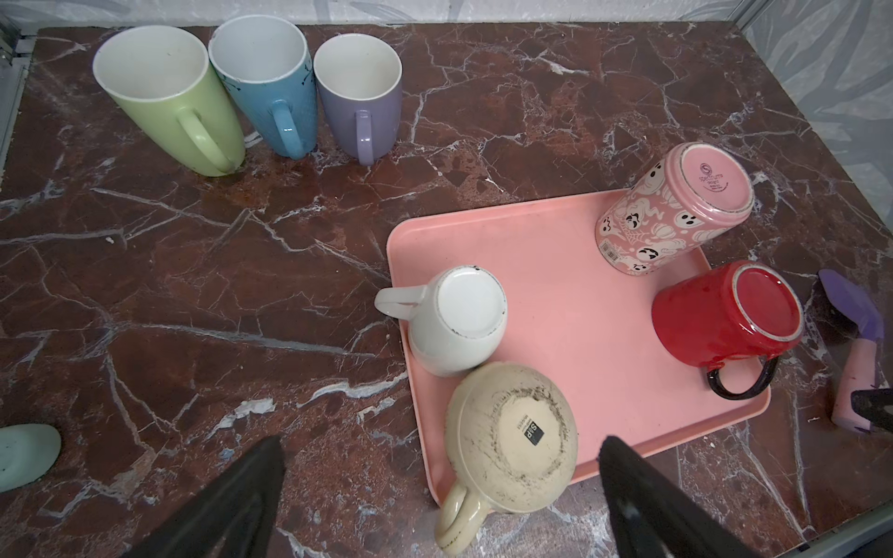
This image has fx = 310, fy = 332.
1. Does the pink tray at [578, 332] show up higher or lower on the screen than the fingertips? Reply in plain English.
The pink tray at [578, 332] is higher in the shot.
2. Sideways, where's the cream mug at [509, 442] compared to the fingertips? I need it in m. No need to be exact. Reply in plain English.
To be in line with the cream mug at [509, 442], the fingertips should slide 0.04m right.
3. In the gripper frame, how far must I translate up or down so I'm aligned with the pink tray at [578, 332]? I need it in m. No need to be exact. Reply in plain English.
The gripper's vertical error to the pink tray at [578, 332], expressed in its own frame, is 0.11m down.
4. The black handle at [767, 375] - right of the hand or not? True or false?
true
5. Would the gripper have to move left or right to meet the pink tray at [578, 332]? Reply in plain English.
Aligning the TCP with the pink tray at [578, 332] requires a shift to the right.
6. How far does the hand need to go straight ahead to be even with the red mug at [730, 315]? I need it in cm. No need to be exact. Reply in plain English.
Depth-wise, along the approach, the red mug at [730, 315] lies in front of the fingers by 17cm.
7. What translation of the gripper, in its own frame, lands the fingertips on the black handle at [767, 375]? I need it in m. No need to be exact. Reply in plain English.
In the gripper frame, the offset from the fingertips to the black handle at [767, 375] is 0.29m right, 0.11m down and 0.15m forward.
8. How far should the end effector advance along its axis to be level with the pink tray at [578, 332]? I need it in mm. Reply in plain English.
The approach depth from the fingertips to the pink tray at [578, 332] is about 215mm.
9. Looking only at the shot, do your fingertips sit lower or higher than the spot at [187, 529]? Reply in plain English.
The fingertips are higher in the shot.
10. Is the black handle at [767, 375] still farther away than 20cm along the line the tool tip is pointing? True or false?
false
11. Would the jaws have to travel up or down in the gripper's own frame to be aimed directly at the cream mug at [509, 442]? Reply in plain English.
For pointing at the cream mug at [509, 442], the required vertical shift in the tool frame is down.
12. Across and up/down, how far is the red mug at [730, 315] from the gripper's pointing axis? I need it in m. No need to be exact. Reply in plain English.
The alignment correction needed for the red mug at [730, 315] in the end effector's frame is 0.26m right and 0.07m down.
